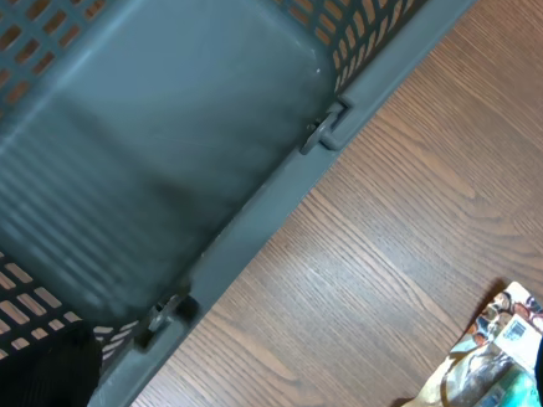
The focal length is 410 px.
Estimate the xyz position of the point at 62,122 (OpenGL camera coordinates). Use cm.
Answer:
(-20.2, 7.9, -40.5)

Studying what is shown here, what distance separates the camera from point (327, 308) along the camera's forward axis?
43.7cm

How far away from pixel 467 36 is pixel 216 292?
17.80 inches

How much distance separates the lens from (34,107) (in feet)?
1.312

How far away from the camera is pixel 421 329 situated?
1.433ft

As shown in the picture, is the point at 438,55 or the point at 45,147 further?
the point at 438,55

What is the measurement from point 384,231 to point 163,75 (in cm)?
28.4

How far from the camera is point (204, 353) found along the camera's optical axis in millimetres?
435

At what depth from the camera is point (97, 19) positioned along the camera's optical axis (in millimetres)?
393

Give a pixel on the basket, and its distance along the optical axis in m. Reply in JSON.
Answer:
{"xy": [122, 165], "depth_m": 0.406}

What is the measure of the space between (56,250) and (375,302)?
0.331 m

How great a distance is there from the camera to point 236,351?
17.12 inches

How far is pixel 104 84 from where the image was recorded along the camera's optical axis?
0.406m

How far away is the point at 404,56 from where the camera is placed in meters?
0.158

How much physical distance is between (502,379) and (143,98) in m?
0.476

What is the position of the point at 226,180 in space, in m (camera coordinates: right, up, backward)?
(-0.044, 0.023, -0.407)

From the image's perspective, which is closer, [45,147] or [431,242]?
[45,147]
